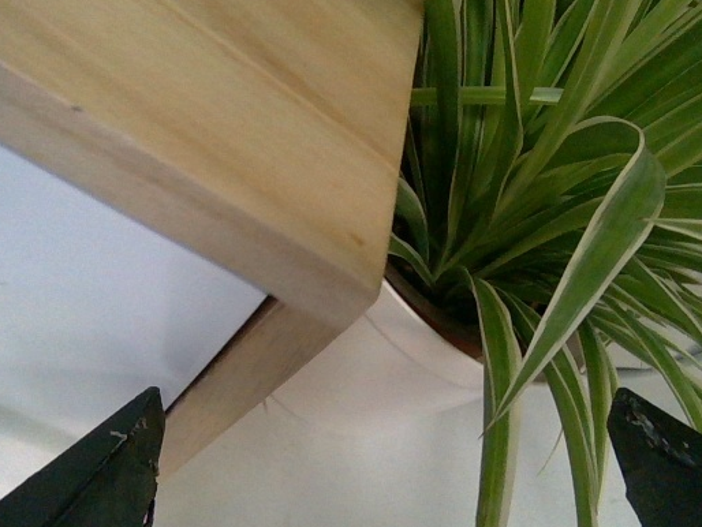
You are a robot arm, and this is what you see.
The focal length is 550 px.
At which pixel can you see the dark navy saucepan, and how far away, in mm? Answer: Not in the image.
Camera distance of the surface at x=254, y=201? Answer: 73 mm.
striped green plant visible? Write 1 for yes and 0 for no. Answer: 1
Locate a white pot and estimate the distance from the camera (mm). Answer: x=443, y=355, 218 mm
